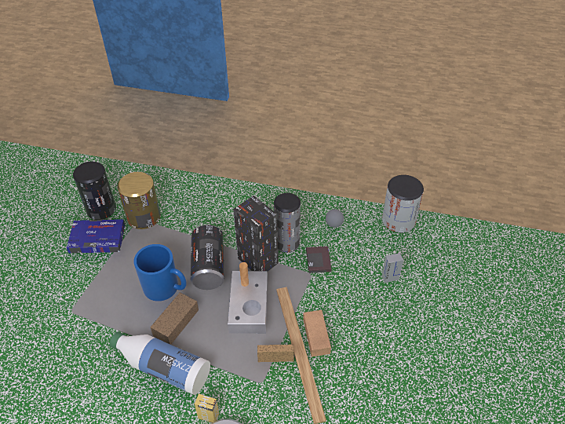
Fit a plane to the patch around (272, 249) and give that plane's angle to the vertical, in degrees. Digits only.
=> 0
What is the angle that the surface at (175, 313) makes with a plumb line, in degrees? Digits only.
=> 90
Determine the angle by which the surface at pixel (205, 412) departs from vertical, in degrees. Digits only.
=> 0
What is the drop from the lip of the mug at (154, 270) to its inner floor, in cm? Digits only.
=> 8.8
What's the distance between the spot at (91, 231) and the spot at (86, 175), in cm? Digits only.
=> 12.1
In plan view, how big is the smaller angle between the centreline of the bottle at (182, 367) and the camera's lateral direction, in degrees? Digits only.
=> 25
